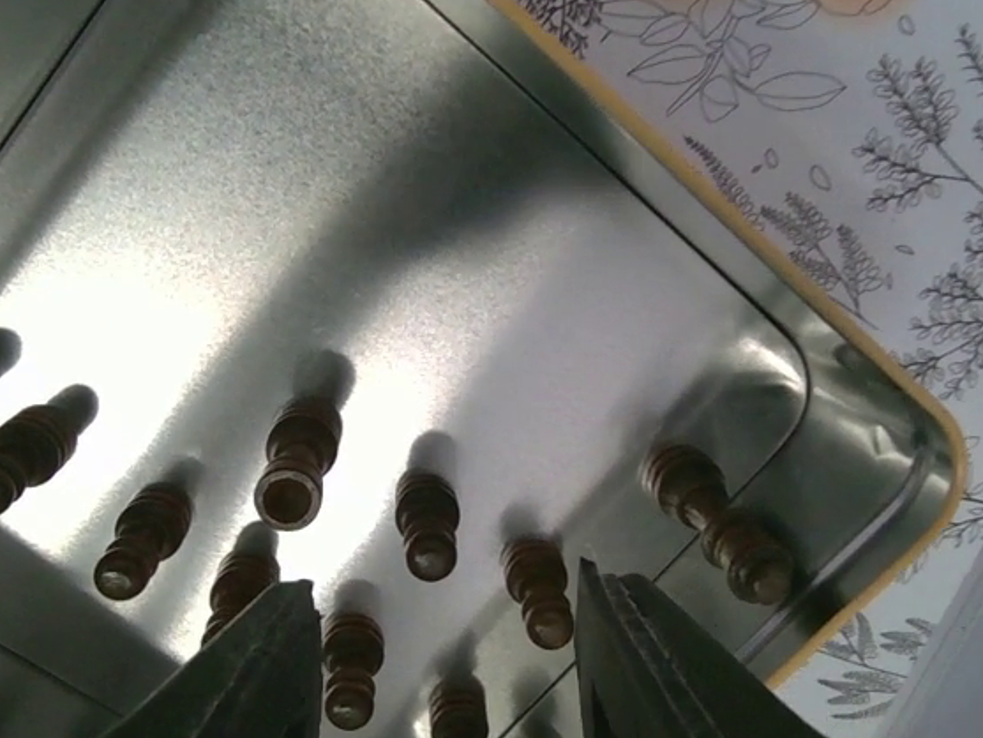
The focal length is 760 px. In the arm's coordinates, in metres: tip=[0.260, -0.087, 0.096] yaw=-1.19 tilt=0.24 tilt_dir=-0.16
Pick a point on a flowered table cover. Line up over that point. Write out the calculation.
Flowered table cover: pixel (911, 78)
Going straight down, the gripper lands at: (423, 411)
Gap right in the image ≈ 0.114 m
Gap up in the image ≈ 0.074 m
Image right, in the arm's axes = (cos(yaw), sin(yaw)) = (cos(-1.19), sin(-1.19)) = (0.372, -0.928)
Image up, in the arm's axes = (-sin(yaw), cos(yaw)) = (0.928, 0.372)
Move = gap right × image right + gap up × image up = 0.114 × (0.372, -0.928) + 0.074 × (0.928, 0.372) = (0.111, -0.078) m
Goal = tip + move = (0.260, -0.087) + (0.111, -0.078) = (0.371, -0.165) m
Distance to move = √(0.111² + (-0.078)²) = 0.136 m
Lined up before moving (within 0.02 m)? 0.136 ≥ 0.02, so no
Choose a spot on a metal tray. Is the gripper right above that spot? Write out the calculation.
Metal tray: pixel (318, 180)
Going straight down, the gripper lands at: (423, 411)
Gap right in the image ≈ -0.021 m
Gap up in the image ≈ 0.053 m
Image right, in the arm's axes = (cos(yaw), sin(yaw)) = (cos(-1.19), sin(-1.19)) = (0.372, -0.928)
Image up, in the arm's axes = (-sin(yaw), cos(yaw)) = (0.928, 0.372)
Move = gap right × image right + gap up × image up = -0.021 × (0.372, -0.928) + 0.053 × (0.928, 0.372) = (0.041, 0.039) m
Goal = tip + move = (0.260, -0.087) + (0.041, 0.039) = (0.301, -0.048) m
Distance to move = √(0.041² + 0.039²) = 0.057 m
Lined up (within 0.02 m)? 0.057 ≥ 0.02, so no
